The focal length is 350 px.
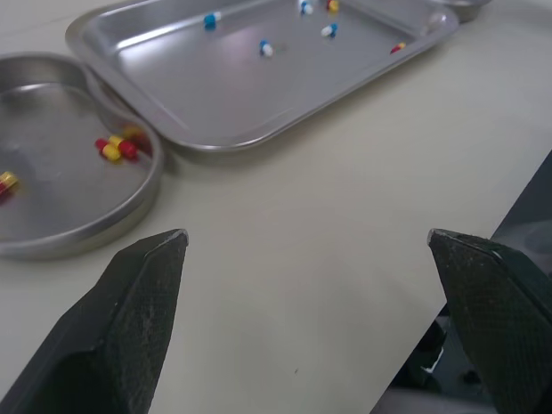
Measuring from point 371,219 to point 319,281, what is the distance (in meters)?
0.052

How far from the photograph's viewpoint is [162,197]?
0.654 ft

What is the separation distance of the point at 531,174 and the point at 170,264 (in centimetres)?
24.7

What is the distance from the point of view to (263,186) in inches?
8.28

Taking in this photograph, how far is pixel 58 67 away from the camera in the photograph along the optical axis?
0.830 ft

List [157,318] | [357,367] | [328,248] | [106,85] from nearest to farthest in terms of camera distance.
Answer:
[157,318], [357,367], [328,248], [106,85]

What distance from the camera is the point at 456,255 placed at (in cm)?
8.9

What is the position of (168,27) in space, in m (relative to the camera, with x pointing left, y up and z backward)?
(0.098, 0.165, -0.323)

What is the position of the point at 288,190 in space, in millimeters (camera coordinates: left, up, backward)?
(-8, 9, -210)

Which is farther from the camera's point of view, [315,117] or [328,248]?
[315,117]

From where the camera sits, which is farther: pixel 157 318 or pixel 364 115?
pixel 364 115

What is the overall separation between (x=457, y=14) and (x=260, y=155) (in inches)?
11.11

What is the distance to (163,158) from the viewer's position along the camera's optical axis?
20.5 centimetres

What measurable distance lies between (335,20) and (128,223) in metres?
0.293

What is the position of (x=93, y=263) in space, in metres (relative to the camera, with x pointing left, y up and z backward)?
(0.094, -0.029, -0.181)

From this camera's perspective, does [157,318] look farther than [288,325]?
No

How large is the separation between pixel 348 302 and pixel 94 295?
0.130m

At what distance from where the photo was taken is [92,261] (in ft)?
0.596

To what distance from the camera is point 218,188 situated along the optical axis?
0.206 meters

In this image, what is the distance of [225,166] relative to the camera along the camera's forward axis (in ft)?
0.717

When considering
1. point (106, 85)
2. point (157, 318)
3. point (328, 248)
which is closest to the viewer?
point (157, 318)

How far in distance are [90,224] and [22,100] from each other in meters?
0.154

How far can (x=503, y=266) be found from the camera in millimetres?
71
